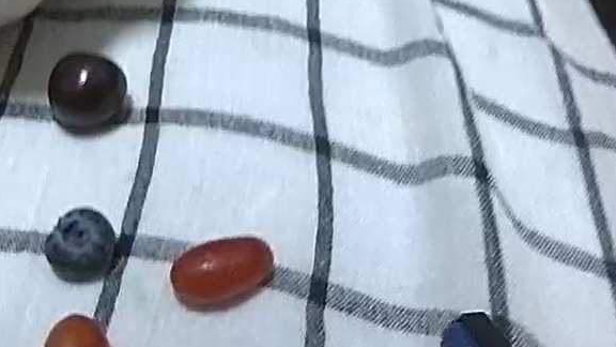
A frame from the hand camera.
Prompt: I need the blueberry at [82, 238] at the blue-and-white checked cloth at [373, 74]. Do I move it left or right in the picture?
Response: right

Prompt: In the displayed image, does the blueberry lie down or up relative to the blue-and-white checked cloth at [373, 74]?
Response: down

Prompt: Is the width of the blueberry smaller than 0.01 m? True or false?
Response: false

